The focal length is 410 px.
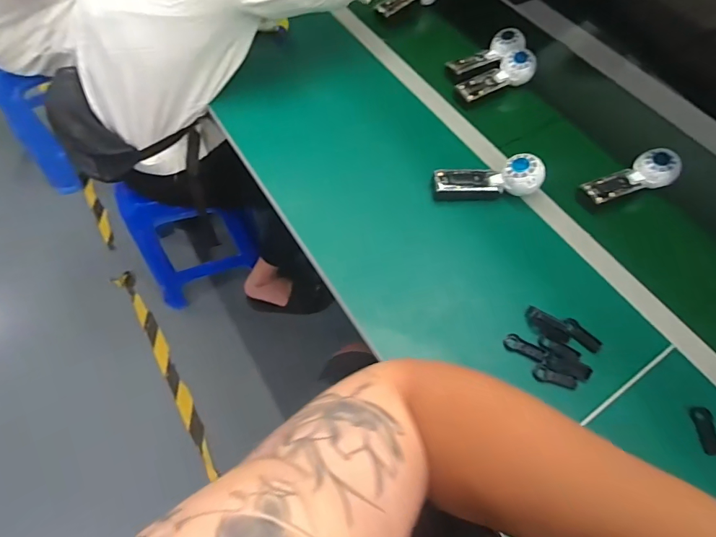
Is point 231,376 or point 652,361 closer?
point 652,361

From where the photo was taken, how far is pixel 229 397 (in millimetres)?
1245

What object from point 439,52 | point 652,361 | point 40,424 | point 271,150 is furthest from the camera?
point 40,424

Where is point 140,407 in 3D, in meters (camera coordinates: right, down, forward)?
(-0.649, 0.416, 1.247)

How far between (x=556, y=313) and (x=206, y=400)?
3.430ft

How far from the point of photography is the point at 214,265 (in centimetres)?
135.7

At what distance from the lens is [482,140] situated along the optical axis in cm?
72.6

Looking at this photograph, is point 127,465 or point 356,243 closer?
point 356,243

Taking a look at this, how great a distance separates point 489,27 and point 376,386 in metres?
1.070

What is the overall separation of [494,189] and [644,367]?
0.325 m

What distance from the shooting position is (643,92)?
895 millimetres

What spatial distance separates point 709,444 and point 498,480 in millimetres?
406

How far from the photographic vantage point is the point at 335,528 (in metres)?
0.204

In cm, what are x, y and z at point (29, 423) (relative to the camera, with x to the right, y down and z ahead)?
(-84.2, 39.8, 108.3)

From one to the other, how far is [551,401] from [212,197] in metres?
0.997

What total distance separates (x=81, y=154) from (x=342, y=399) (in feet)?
2.575

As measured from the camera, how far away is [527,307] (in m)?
0.561

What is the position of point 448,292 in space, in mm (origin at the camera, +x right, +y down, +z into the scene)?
(131, 35, 584)

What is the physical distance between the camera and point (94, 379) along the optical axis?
1212mm

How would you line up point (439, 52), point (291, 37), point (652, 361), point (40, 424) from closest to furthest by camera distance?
point (652, 361), point (291, 37), point (439, 52), point (40, 424)

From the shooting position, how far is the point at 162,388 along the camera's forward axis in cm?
128.5

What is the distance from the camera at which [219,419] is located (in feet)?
3.991

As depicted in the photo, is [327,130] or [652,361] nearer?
[652,361]
